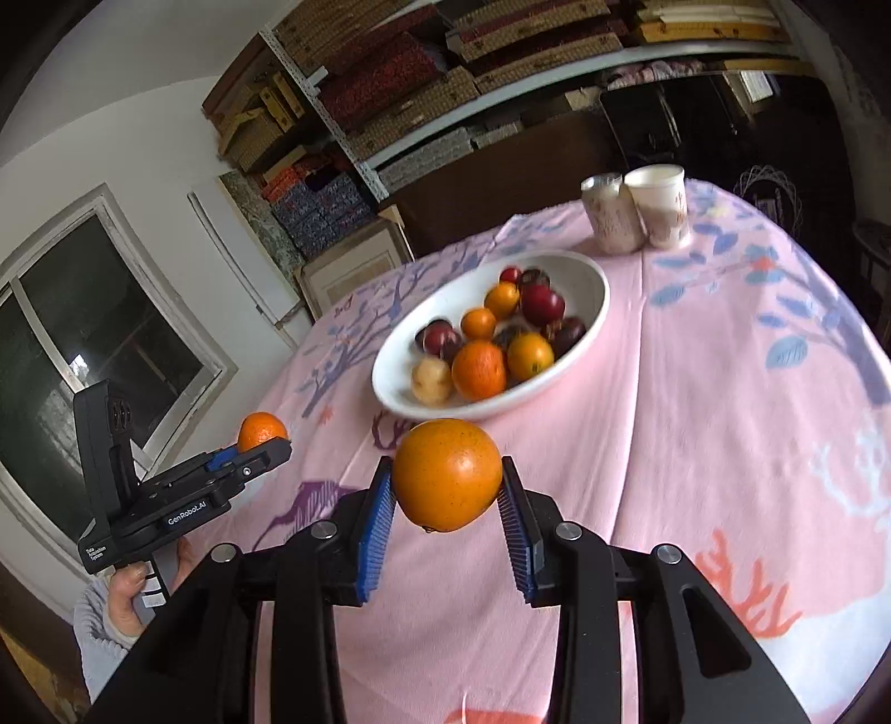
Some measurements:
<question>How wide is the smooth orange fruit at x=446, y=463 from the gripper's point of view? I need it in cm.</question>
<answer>about 3.6 centimetres</answer>
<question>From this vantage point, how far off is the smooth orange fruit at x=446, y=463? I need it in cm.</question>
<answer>about 10.2 centimetres</answer>
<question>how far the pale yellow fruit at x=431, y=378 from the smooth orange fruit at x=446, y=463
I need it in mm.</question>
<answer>about 197 millimetres</answer>
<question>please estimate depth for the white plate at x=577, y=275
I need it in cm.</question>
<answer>about 33.6 centimetres</answer>
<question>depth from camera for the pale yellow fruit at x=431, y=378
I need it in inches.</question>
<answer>about 11.7 inches</answer>
